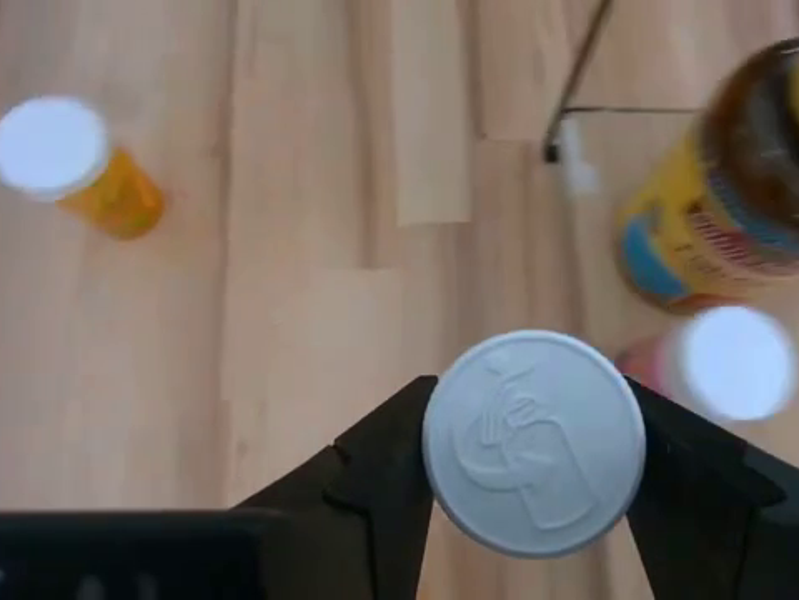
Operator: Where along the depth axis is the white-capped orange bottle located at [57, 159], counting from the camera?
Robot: 23.0 centimetres
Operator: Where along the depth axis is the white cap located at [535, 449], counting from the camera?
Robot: 7.9 centimetres
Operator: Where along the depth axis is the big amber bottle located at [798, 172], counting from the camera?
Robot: 15.7 centimetres
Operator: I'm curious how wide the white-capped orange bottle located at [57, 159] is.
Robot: 4.1 centimetres
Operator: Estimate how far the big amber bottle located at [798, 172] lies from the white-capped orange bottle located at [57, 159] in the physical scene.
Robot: 28.4 centimetres
